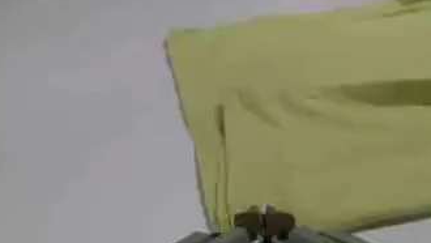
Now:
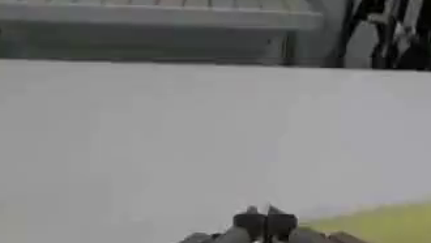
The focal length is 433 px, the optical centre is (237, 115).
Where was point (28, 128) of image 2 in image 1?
[44, 18]
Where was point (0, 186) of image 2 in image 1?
[36, 41]
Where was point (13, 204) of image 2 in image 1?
[47, 46]
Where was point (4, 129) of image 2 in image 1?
[29, 21]
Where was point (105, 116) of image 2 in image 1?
[93, 6]
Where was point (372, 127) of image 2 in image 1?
out of view
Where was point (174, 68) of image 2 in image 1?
out of view
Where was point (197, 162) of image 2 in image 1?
[157, 16]
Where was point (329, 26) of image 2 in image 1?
out of view
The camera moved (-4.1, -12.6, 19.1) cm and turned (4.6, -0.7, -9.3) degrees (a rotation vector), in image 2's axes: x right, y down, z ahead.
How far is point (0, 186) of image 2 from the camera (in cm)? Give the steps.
In image 1: (36, 41)
Lens distortion: small
Corrected for the turn = (36, 41) rotated by (-4.6, 0.7, 9.3) degrees = (56, 46)
Parallax in y = 46 - 186 = -140 px
Pixels from centre = 46 - 115 = -69 px
Depth = (focal length × move down - pixels from centre × move ahead) / parallax = (433 × (-12.6) - (-69) × 19.1) / (-140) = (-5455.8 - (-1317.9)) / (-140) = -4137.9 / (-140) = 29.6 cm
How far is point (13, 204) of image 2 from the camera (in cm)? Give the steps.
In image 1: (47, 46)
Lens distortion: small
Corrected for the turn = (47, 46) rotated by (-4.6, 0.7, 9.3) degrees = (66, 53)
Parallax in y = 53 - 204 = -151 px
Pixels from centre = 53 - 115 = -62 px
Depth = (focal length × move down - pixels from centre × move ahead) / parallax = (433 × (-12.6) - (-62) × 19.1) / (-151) = (-5455.8 - (-1184.2)) / (-151) = -4271.6 / (-151) = 28.3 cm
